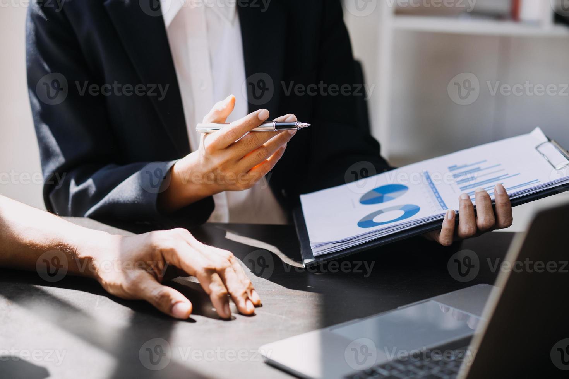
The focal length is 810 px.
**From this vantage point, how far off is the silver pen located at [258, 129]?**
0.969 meters

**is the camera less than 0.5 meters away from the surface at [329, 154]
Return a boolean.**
false

